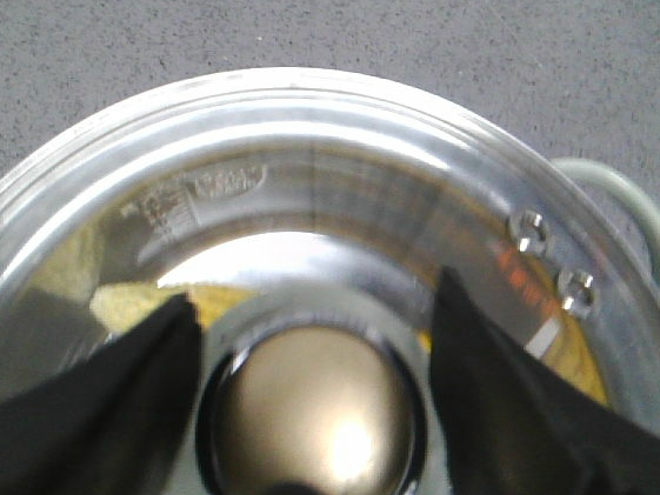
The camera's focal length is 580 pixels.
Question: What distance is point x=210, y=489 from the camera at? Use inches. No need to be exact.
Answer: Approximately 4 inches.

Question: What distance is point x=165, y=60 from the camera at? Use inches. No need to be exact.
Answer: Approximately 14 inches.

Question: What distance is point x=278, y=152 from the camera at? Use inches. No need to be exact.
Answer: Approximately 8 inches.

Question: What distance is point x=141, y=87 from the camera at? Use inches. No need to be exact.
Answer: Approximately 14 inches.

